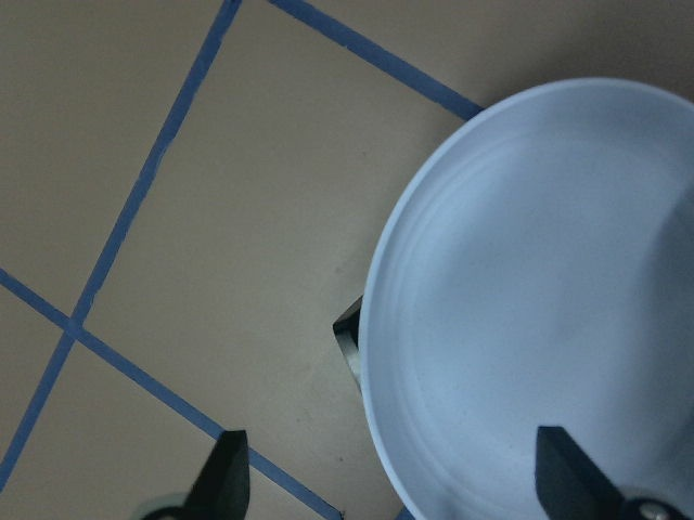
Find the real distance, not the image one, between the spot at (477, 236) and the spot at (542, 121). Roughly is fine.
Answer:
2in
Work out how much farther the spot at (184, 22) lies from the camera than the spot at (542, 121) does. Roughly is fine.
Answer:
3in
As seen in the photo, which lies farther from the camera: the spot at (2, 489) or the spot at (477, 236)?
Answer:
The spot at (2, 489)
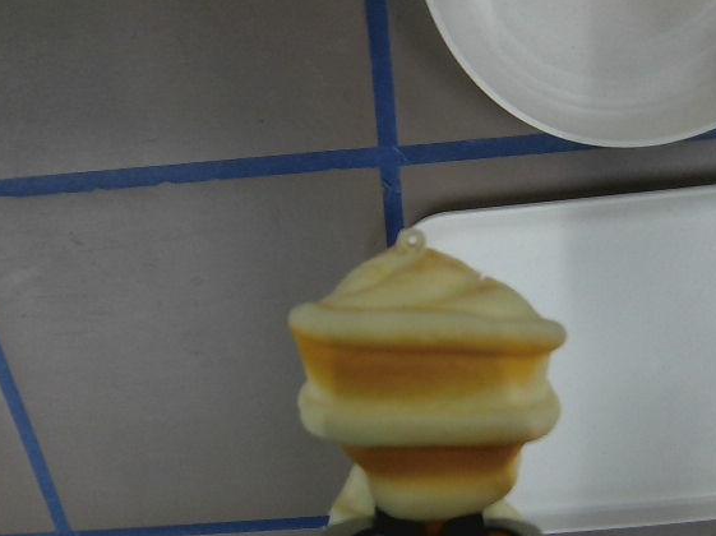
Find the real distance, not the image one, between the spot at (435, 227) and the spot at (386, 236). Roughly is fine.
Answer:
1in
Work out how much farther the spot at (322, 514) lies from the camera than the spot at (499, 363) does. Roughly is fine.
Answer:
11in
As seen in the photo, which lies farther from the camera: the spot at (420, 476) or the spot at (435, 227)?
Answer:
The spot at (435, 227)
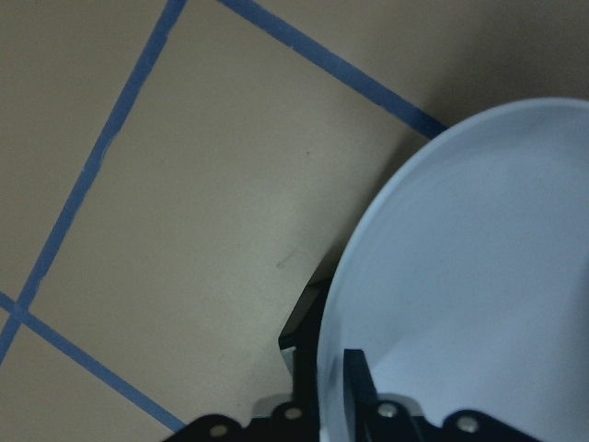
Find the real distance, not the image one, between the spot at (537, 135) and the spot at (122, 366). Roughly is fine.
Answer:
10in
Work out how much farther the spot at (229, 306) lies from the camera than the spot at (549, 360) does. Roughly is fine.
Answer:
2in
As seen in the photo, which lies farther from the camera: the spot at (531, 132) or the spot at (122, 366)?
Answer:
The spot at (122, 366)
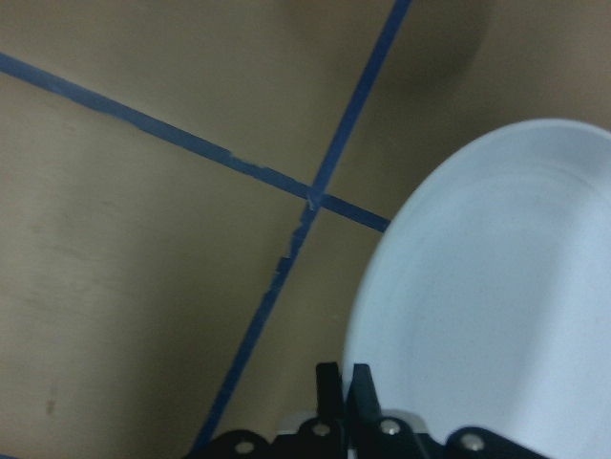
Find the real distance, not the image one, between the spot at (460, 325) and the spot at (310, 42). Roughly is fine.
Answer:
8in
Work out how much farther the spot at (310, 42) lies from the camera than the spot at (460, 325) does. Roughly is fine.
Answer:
4in
